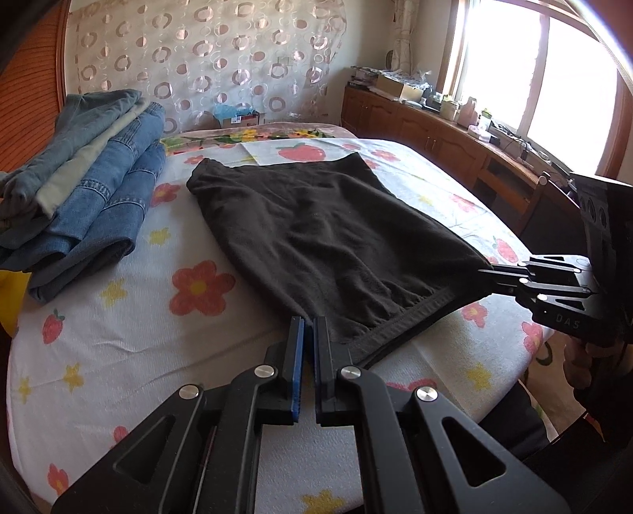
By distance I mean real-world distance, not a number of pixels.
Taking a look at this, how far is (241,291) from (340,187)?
0.532 ft

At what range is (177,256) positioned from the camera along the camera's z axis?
0.624ft

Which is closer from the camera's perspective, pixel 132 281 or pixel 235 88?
pixel 132 281

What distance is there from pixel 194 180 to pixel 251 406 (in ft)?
0.860

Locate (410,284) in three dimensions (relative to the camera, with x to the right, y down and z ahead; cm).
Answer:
(7.9, 1.4, 18.2)

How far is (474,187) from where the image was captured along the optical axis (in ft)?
3.622

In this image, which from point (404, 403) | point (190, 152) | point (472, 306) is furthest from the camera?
point (190, 152)

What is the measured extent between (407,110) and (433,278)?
1.621 meters

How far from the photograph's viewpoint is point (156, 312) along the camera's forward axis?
15.2cm

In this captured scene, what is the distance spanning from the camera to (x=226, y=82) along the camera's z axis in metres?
1.380

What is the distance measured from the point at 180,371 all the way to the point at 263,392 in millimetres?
92

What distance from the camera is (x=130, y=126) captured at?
197 millimetres

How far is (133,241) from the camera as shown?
0.529 feet

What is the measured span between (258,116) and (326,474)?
195.6 cm

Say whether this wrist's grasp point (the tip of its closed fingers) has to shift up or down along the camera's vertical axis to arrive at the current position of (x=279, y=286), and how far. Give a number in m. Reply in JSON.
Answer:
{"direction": "up", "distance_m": 0.022}

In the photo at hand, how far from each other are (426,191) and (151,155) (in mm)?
394

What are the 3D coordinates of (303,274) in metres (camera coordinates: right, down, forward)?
(-0.005, 0.005, 0.177)

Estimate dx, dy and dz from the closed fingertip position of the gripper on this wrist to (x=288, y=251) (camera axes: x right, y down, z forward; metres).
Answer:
(-0.017, -0.047, 0.061)

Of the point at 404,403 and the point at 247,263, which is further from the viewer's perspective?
the point at 247,263

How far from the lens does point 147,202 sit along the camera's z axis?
0.205 m

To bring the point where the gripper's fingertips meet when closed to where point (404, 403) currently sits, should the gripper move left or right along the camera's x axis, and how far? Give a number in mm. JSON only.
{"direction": "right", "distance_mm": 30}

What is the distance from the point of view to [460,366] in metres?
0.148

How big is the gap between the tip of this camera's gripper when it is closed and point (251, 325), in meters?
0.047

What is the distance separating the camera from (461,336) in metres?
0.166

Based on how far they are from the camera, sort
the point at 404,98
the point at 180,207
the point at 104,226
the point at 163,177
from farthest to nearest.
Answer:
1. the point at 404,98
2. the point at 163,177
3. the point at 180,207
4. the point at 104,226

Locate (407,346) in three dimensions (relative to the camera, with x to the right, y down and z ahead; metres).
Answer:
(0.068, 0.056, 0.158)
